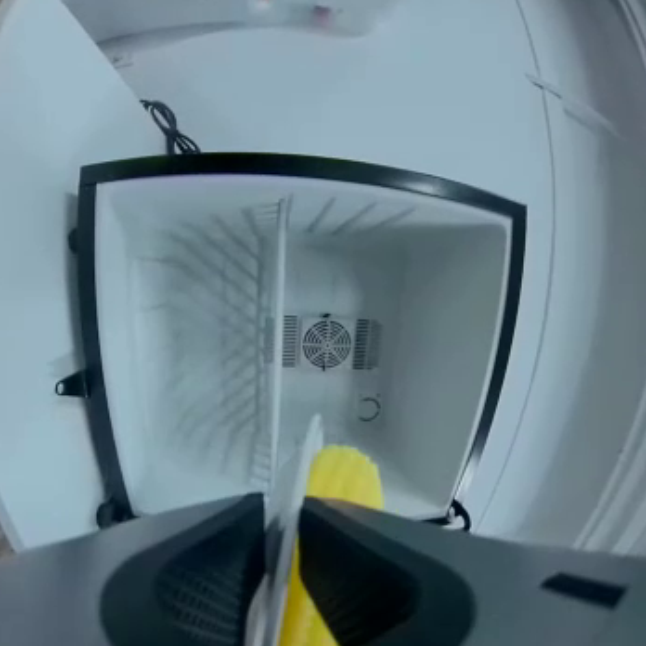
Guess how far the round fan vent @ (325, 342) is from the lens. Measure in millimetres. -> The depth is 470 mm.
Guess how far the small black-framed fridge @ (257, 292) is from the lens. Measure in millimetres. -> The depth is 446 mm.
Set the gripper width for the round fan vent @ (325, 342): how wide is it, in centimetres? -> I'd put it at 8.3 cm.
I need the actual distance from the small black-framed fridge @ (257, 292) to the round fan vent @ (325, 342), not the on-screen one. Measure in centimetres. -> My estimate is 14.2 cm.
